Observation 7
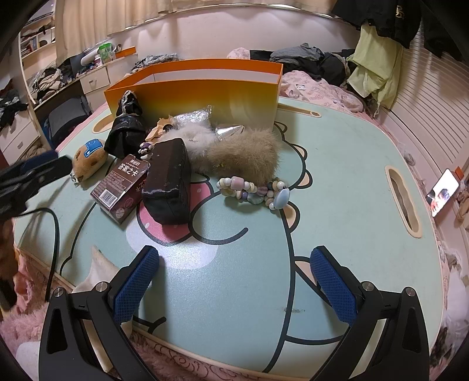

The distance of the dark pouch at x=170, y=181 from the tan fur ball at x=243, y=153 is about 0.051 meters.
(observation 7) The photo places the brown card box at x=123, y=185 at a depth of 0.126 meters.
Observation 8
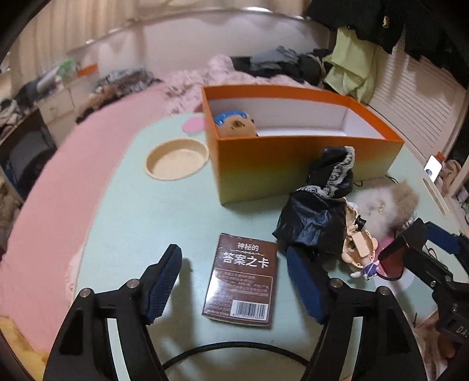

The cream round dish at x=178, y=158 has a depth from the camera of 0.213 meters.
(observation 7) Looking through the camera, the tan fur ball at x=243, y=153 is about 0.118 meters away.
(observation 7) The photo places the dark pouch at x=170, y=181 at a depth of 0.102 meters.
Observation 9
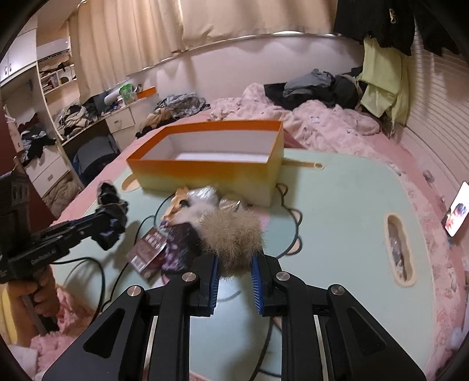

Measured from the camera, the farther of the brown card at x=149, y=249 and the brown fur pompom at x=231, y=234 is the brown card.
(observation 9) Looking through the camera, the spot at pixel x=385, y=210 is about 0.178 meters away.
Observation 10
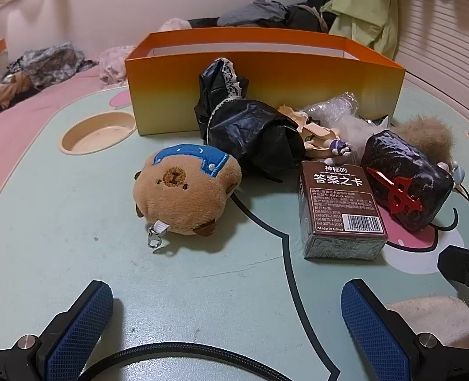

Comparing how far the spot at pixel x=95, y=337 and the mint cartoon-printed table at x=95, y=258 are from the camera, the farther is the mint cartoon-printed table at x=95, y=258.
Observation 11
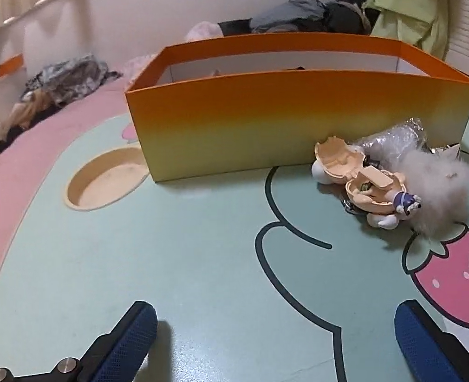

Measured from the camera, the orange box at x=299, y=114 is 0.163 meters away.
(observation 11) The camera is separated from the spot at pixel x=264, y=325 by 0.108 meters.
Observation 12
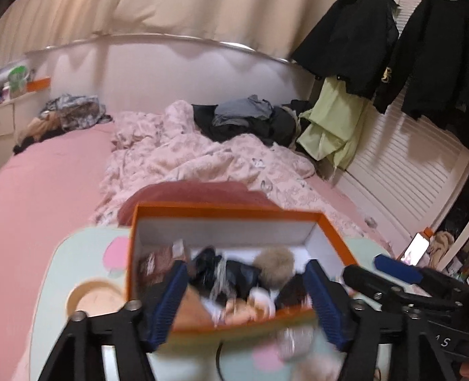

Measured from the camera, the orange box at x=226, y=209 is 0.227 meters away.
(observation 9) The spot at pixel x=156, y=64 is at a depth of 1.172 meters.
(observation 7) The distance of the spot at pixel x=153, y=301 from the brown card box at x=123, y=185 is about 0.092 meters.
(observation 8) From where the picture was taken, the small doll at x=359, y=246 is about 0.106 meters away.
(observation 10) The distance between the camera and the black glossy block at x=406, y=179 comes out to 0.128 meters.
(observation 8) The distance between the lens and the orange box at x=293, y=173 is 0.146 meters.
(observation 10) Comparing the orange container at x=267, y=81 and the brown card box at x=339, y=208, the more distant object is the orange container.
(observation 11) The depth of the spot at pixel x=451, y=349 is 0.056 meters.
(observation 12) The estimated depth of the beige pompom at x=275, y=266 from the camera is 0.220 meters.
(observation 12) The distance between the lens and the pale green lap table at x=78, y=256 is 0.190 meters.
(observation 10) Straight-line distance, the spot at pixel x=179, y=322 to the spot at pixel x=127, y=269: 0.039 meters.
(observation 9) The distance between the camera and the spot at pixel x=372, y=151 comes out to 0.430 meters.
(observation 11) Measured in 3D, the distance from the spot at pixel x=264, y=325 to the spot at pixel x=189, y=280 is 0.042 meters.
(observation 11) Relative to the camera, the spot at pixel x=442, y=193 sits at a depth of 0.116 meters.
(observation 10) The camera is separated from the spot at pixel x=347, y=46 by 0.281 meters.
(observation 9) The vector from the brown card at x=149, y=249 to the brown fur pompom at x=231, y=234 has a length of 0.125 meters.
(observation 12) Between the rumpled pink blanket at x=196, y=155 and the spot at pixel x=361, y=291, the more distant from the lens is the rumpled pink blanket at x=196, y=155.
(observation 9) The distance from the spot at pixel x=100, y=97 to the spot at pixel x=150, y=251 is 2.226 meters.
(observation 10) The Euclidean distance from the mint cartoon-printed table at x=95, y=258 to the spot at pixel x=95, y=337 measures 0.052 meters.
